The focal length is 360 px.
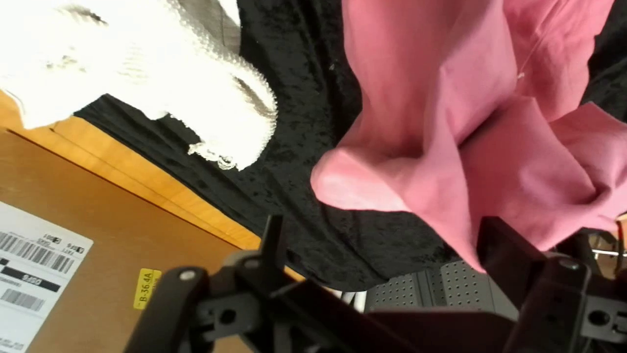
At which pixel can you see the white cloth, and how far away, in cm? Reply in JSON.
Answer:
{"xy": [161, 73], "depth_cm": 26.5}

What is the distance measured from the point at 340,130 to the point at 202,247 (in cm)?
28.7

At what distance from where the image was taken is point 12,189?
0.392 metres

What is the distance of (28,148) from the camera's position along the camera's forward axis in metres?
0.425

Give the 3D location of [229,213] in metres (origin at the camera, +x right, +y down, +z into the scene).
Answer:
(-0.109, 0.044, 0.462)

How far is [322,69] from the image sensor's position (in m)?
0.294

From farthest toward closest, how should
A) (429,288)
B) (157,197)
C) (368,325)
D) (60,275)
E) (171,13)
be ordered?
(429,288) → (157,197) → (60,275) → (171,13) → (368,325)

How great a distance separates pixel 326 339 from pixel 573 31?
250 millimetres

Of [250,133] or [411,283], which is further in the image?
[411,283]

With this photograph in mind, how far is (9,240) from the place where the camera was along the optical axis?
36.9 centimetres

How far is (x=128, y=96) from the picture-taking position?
0.959ft

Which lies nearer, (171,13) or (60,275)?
(171,13)

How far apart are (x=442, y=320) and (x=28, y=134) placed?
503 mm

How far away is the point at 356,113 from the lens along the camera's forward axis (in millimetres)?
319

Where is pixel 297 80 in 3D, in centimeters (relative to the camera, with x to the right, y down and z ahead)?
(-1.5, -8.4, 30.9)

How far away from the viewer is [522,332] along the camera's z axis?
3.01 inches

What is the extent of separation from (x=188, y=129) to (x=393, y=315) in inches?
12.99

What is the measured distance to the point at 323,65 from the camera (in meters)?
0.291
